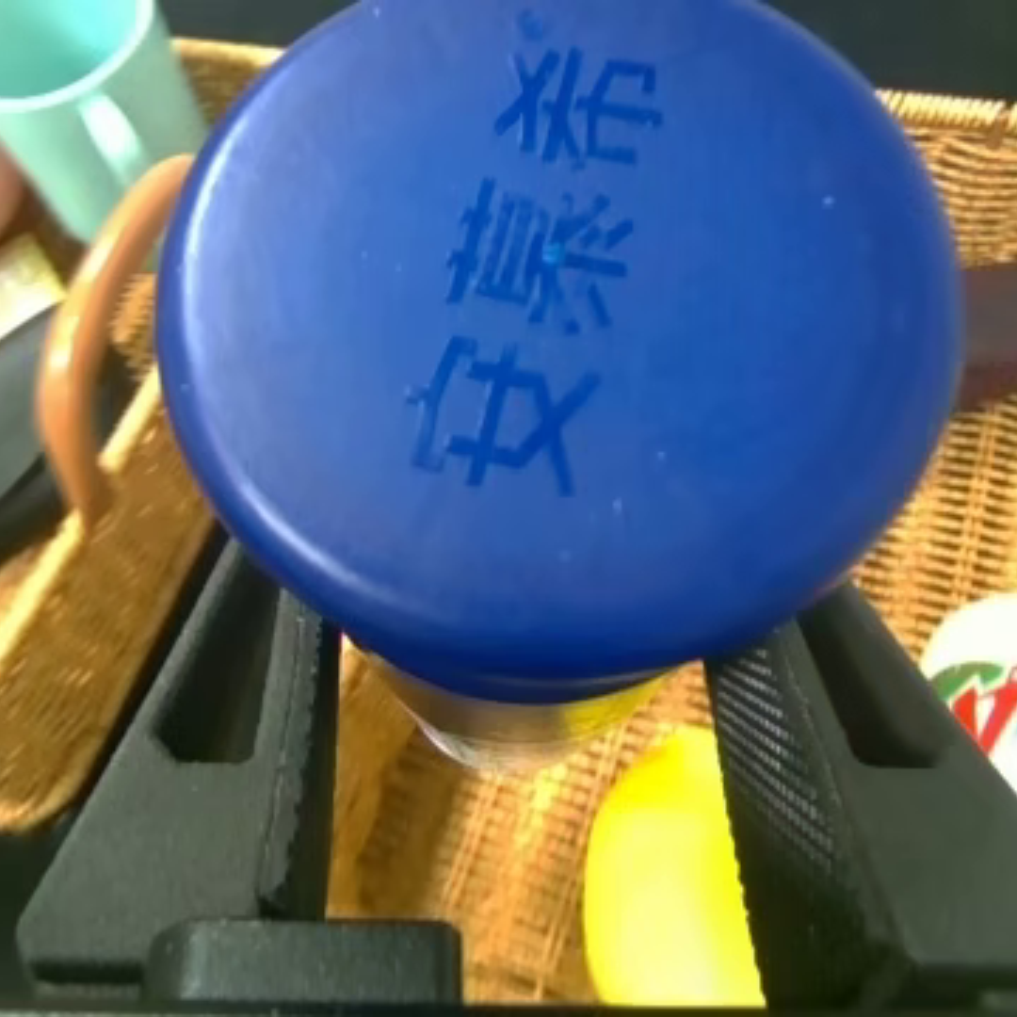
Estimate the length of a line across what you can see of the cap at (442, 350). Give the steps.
Actual size ≈ 5.5 cm
Edges: (159, 350), (959, 350)
Size in the image = 959 − 159 = 800 px
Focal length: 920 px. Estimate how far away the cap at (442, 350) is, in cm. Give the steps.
Depth = focal length × actual size / size in the image = 920 × 5.5 / 800 = 6.3 cm
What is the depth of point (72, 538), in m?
0.267
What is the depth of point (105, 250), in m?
0.232
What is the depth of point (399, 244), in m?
0.064
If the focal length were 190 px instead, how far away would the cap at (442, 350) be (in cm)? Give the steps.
Depth = focal length × actual size / size in the image = 190 × 5.5 / 800 = 1.3 cm
